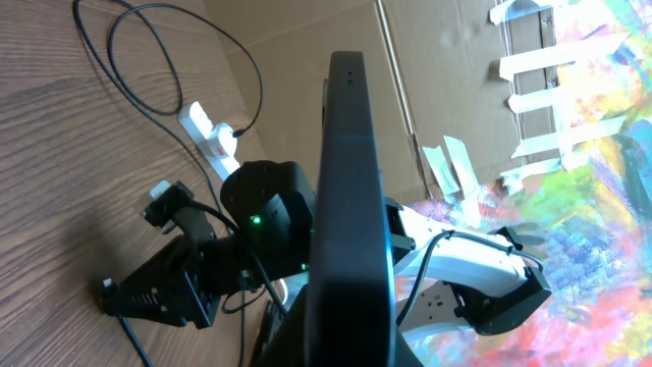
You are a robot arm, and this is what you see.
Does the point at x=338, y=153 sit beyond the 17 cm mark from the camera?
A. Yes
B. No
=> B
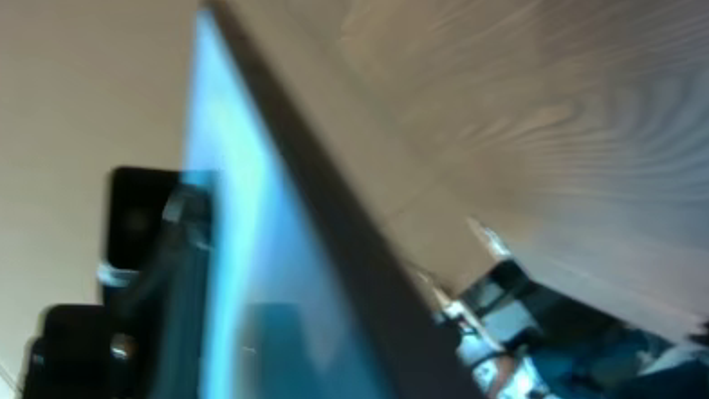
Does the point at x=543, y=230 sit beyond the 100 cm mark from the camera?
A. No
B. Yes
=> A
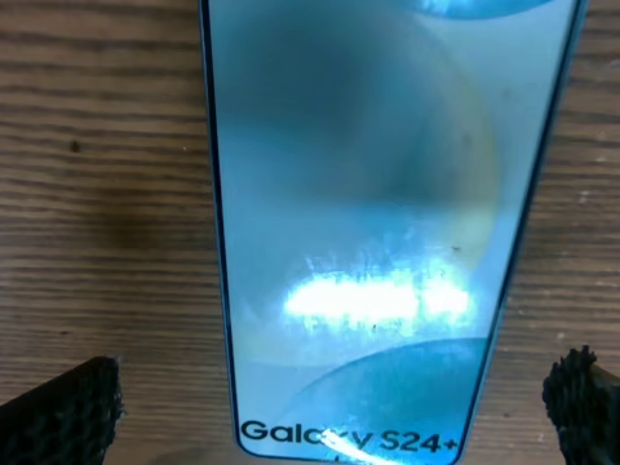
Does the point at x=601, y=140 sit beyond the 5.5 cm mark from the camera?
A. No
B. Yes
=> B
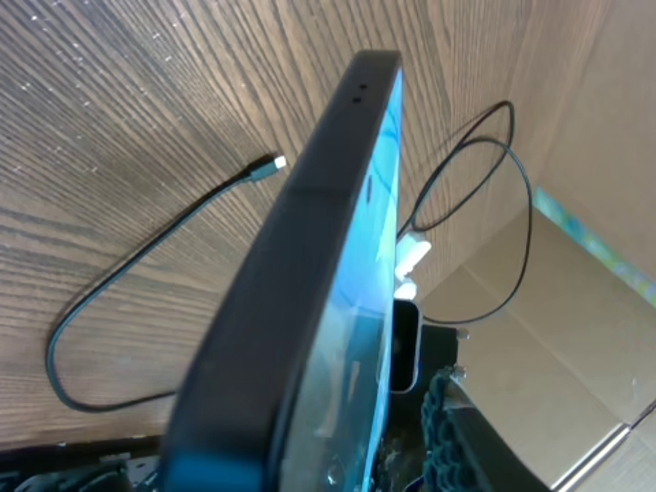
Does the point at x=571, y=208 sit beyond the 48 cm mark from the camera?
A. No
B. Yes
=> B
